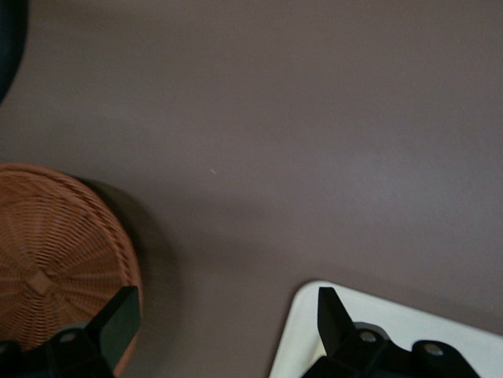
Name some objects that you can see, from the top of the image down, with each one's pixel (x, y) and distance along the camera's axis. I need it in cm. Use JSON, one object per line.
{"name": "brown wicker basket", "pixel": [64, 254], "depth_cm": 37.6}
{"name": "white tray", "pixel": [300, 345], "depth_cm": 36.6}

